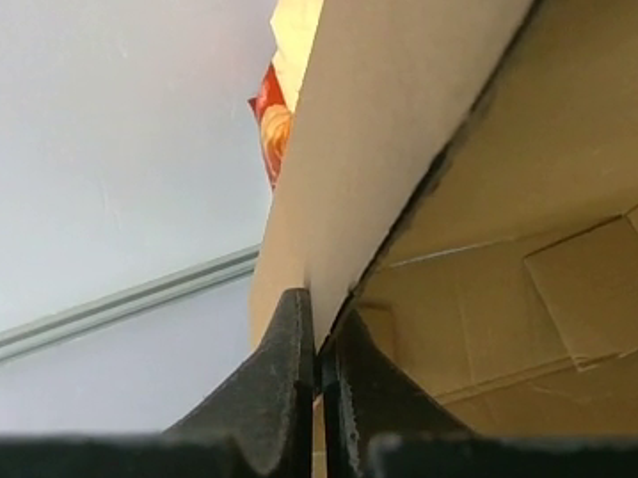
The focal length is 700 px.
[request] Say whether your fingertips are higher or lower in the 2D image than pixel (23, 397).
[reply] higher
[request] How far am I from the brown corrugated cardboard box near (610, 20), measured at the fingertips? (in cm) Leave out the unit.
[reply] 9.3
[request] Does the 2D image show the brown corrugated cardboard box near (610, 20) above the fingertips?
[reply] yes
